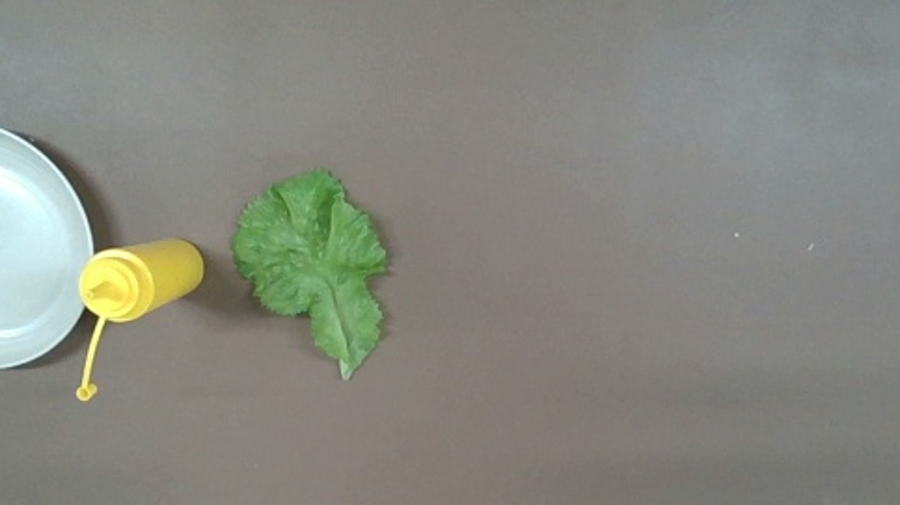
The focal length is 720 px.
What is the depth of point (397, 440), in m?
0.637
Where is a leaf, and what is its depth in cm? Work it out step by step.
Pixel: (306, 245)
Edge pixels: (263, 195), (377, 338)
Apparent size = √((377 − 263)² + (338 − 195)²) = 183 px
Physical size ≈ 14.8 cm
Depth = focal length × physical size ÷ apparent size = 720 × 14.8 ÷ 183 = 58.2 cm
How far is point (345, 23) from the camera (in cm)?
56.1
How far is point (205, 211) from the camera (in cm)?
59.3
